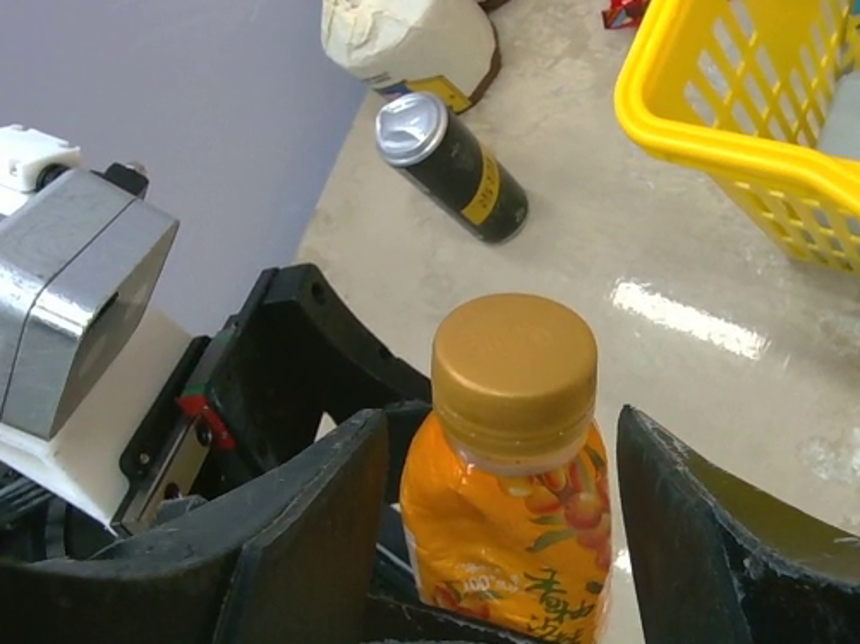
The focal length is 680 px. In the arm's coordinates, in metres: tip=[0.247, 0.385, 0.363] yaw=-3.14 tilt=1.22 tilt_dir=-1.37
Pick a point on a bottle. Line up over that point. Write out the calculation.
Bottle: pixel (503, 488)
Where the gripper would land: (498, 424)
Error right in the picture ~ -0.007 m
Error up in the picture ~ -0.012 m
Picture right, in the arm's axes = (cos(yaw), sin(yaw)) = (cos(-3.14), sin(-3.14)) = (-1.000, -0.002)
Picture up, in the arm's axes = (-sin(yaw), cos(yaw)) = (0.002, -1.000)
Move = error right * picture right + error up * picture up = -0.007 * (-1.000, -0.002) + (-0.012) * (0.002, -1.000) = (0.007, 0.012) m
New position = tip + move = (0.247, 0.385) + (0.007, 0.012) = (0.254, 0.397) m
Length of the move = sqrt(0.007**2 + 0.012**2) = 0.014 m
Lined up to begin with (within 0.02 m)? 0.014 < 0.02, so yes
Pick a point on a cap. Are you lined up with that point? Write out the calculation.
Cap: pixel (515, 354)
Where the gripper would land: (498, 424)
Error right in the picture ~ 0.002 m
Error up in the picture ~ 0.017 m
Picture right, in the arm's axes = (cos(yaw), sin(yaw)) = (cos(-3.14), sin(-3.14)) = (-1.000, -0.002)
Picture up, in the arm's axes = (-sin(yaw), cos(yaw)) = (0.002, -1.000)
Move = error right * picture right + error up * picture up = 0.002 * (-1.000, -0.002) + 0.017 * (0.002, -1.000) = (-0.002, -0.017) m
New position = tip + move = (0.247, 0.385) + (-0.002, -0.017) = (0.245, 0.368) m
Length of the move = sqrt((-0.002)**2 + (-0.017)**2) = 0.017 m
Lined up (within 0.02 m)? 0.017 < 0.02, so yes
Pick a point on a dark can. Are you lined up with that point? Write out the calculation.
Dark can: pixel (424, 139)
Where the gripper would land: (498, 424)
Error right in the picture ~ -0.159 m
Error up in the picture ~ 0.227 m
Picture right, in the arm's axes = (cos(yaw), sin(yaw)) = (cos(-3.14), sin(-3.14)) = (-1.000, -0.002)
Picture up, in the arm's axes = (-sin(yaw), cos(yaw)) = (0.002, -1.000)
Move = error right * picture right + error up * picture up = -0.159 * (-1.000, -0.002) + 0.227 * (0.002, -1.000) = (0.159, -0.227) m
New position = tip + move = (0.247, 0.385) + (0.159, -0.227) = (0.406, 0.158) m
Length of the move = sqrt(0.159**2 + (-0.227)**2) = 0.277 m
Lined up (within 0.02 m)? 0.277 >= 0.02, so no
